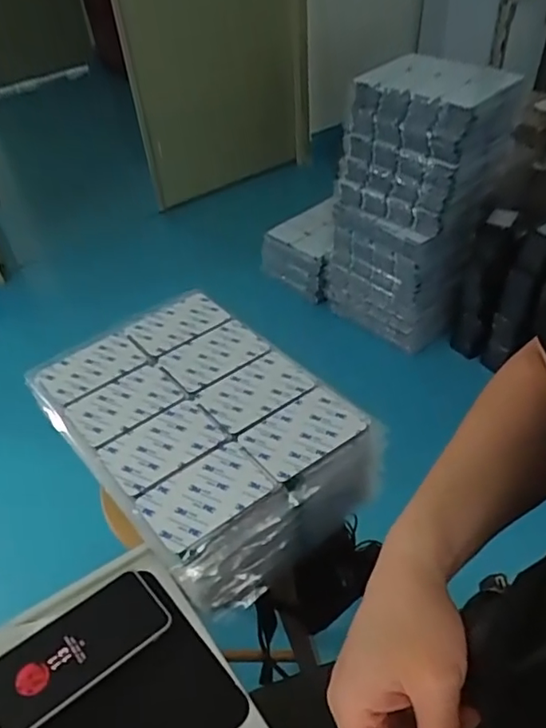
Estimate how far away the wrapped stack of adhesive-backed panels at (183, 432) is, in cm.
66.6
